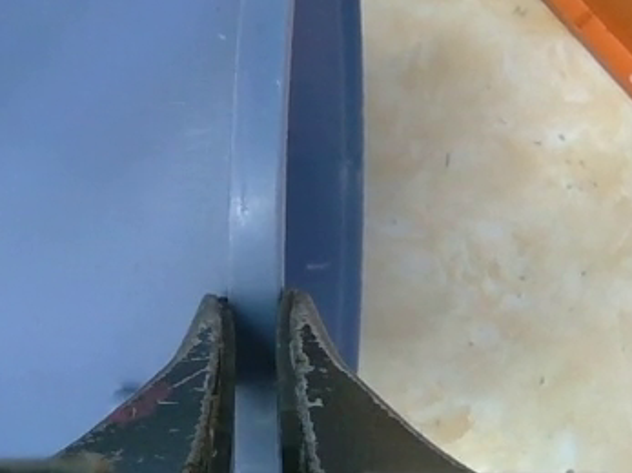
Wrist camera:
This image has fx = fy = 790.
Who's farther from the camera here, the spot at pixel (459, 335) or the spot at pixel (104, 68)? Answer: Between the spot at pixel (104, 68) and the spot at pixel (459, 335), the one that lies farther from the camera is the spot at pixel (459, 335).
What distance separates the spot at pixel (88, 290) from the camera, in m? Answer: Measured from the camera, the spot at pixel (88, 290) is 0.150 m away.
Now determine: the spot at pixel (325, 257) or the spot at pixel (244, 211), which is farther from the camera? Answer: When the spot at pixel (325, 257) and the spot at pixel (244, 211) are compared by camera distance, the farther is the spot at pixel (325, 257).
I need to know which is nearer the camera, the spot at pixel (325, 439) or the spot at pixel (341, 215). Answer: Depth-wise, of the spot at pixel (325, 439) and the spot at pixel (341, 215), the nearer is the spot at pixel (325, 439).
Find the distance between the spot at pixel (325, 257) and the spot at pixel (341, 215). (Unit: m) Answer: From the spot at pixel (325, 257) to the spot at pixel (341, 215) it is 0.017 m.
